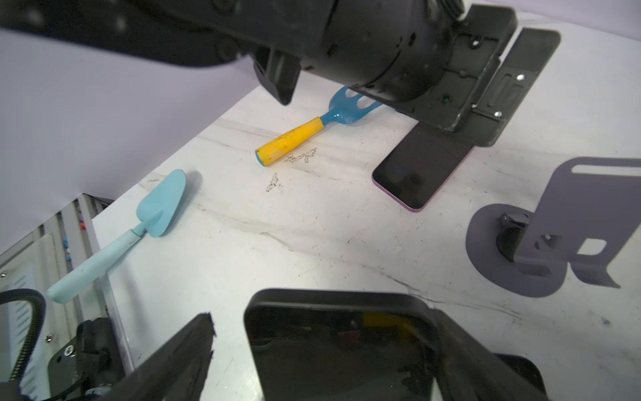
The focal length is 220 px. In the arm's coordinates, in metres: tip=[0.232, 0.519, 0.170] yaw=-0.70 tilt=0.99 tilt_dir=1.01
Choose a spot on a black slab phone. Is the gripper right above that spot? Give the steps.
Black slab phone: pixel (340, 354)
Where the gripper would land: (318, 324)
Error right in the image: about 0.009 m
Error up in the image: about -0.009 m
Image right, in the arm's axes = (cos(yaw), sin(yaw)) = (cos(-0.70), sin(-0.70)) = (0.765, -0.644)
Image up, in the arm's axes = (-sin(yaw), cos(yaw)) = (0.644, 0.765)
Move = error right * image right + error up * image up = 0.009 * (0.765, -0.644) + (-0.009) * (0.644, 0.765) = (0.001, -0.013) m
New position = tip + move = (0.232, 0.519) + (0.001, -0.013) = (0.233, 0.506) m
Distance to move = sqrt(0.001^2 + (-0.013)^2) = 0.013 m
Lined up (within 0.02 m)? 0.013 < 0.02, so yes
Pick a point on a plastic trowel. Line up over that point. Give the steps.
Plastic trowel: pixel (140, 228)
Where the gripper would land: (318, 324)
Error right in the image: about -0.272 m
Error up in the image: about 0.109 m
Image right, in the arm's axes = (cos(yaw), sin(yaw)) = (cos(-0.70), sin(-0.70)) = (0.765, -0.644)
Image up, in the arm's axes = (-sin(yaw), cos(yaw)) = (0.644, 0.765)
Move = error right * image right + error up * image up = -0.272 * (0.765, -0.644) + 0.109 * (0.644, 0.765) = (-0.138, 0.259) m
New position = tip + move = (0.232, 0.519) + (-0.138, 0.259) = (0.094, 0.778) m
Distance to move = sqrt((-0.138)^2 + 0.259^2) = 0.293 m
Lined up before the move (within 0.02 m)? 0.293 >= 0.02, so no
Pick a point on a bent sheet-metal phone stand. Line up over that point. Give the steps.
Bent sheet-metal phone stand: pixel (572, 222)
Where the gripper would land: (318, 324)
Error right in the image: about 0.164 m
Error up in the image: about 0.060 m
Image right, in the arm's axes = (cos(yaw), sin(yaw)) = (cos(-0.70), sin(-0.70)) = (0.765, -0.644)
Image up, in the arm's axes = (-sin(yaw), cos(yaw)) = (0.644, 0.765)
Move = error right * image right + error up * image up = 0.164 * (0.765, -0.644) + 0.060 * (0.644, 0.765) = (0.164, -0.060) m
New position = tip + move = (0.232, 0.519) + (0.164, -0.060) = (0.396, 0.459) m
Distance to move = sqrt(0.164^2 + (-0.060)^2) = 0.175 m
Lined up before the move (within 0.02 m)? 0.175 >= 0.02, so no
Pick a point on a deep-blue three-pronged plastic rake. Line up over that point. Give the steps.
Deep-blue three-pronged plastic rake: pixel (294, 137)
Where the gripper would land: (318, 324)
Error right in the image: about -0.057 m
Error up in the image: about 0.216 m
Image right, in the arm's axes = (cos(yaw), sin(yaw)) = (cos(-0.70), sin(-0.70)) = (0.765, -0.644)
Image up, in the arm's axes = (-sin(yaw), cos(yaw)) = (0.644, 0.765)
Move = error right * image right + error up * image up = -0.057 * (0.765, -0.644) + 0.216 * (0.644, 0.765) = (0.095, 0.202) m
New position = tip + move = (0.232, 0.519) + (0.095, 0.202) = (0.327, 0.721) m
Distance to move = sqrt(0.095^2 + 0.202^2) = 0.223 m
Lined up before the move (within 0.02 m)? 0.223 >= 0.02, so no
